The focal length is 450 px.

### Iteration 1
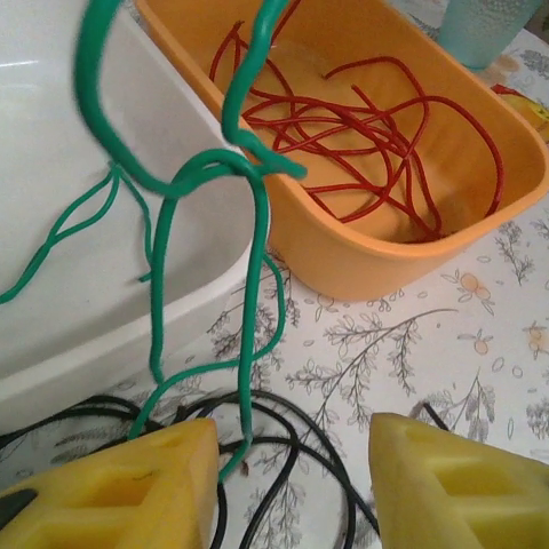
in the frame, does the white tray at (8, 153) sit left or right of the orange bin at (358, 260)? Left

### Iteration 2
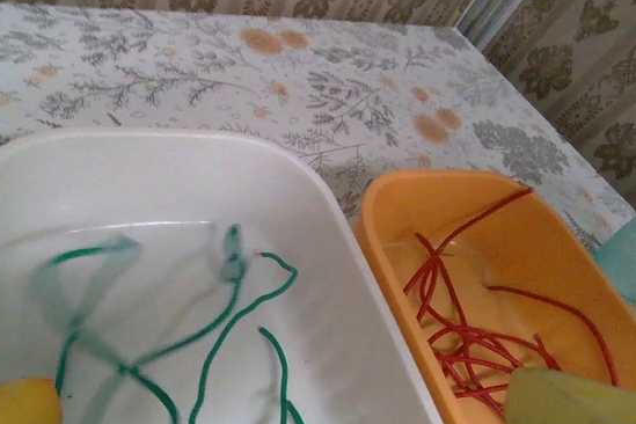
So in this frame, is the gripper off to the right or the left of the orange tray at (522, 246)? Left
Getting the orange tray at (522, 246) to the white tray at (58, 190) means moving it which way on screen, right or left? Left
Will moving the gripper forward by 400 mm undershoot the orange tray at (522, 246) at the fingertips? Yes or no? No
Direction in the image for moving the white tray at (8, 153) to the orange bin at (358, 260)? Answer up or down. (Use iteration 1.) Down
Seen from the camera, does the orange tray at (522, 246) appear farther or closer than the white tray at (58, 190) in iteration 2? Farther
